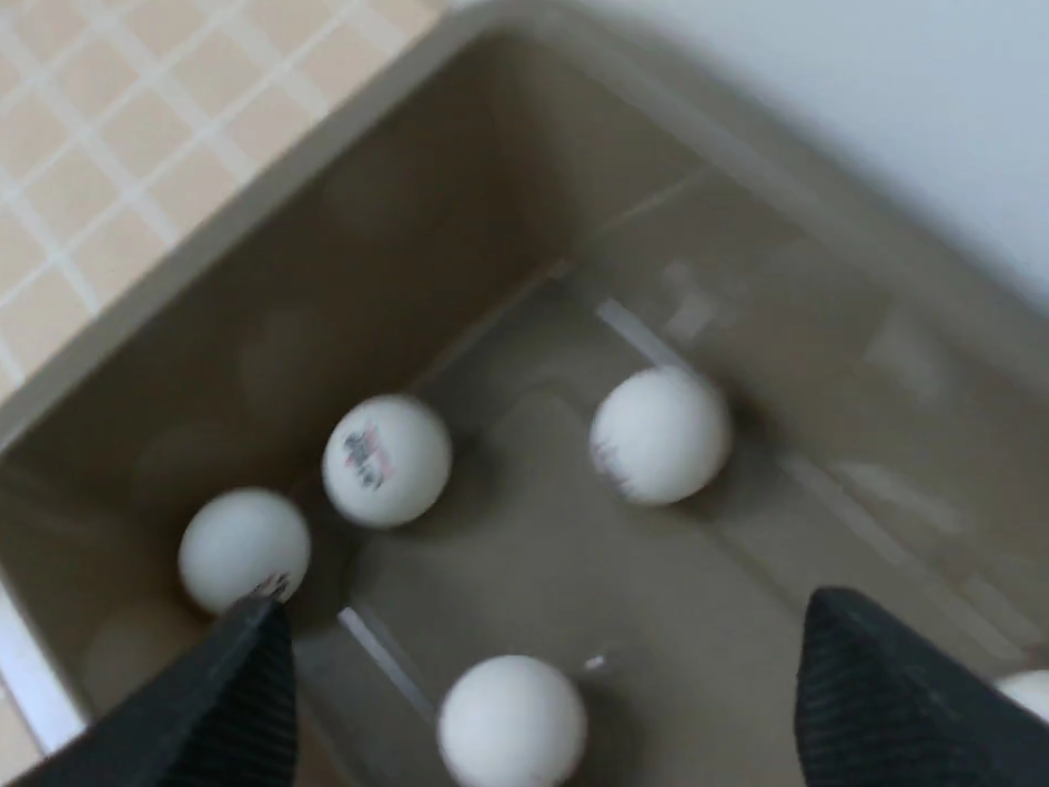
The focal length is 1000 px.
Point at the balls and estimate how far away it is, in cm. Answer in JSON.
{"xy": [386, 458], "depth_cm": 32.3}
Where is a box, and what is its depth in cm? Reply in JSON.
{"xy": [221, 353], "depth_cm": 31.2}
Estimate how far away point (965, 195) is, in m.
0.216
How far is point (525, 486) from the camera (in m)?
0.351
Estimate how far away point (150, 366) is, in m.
0.300
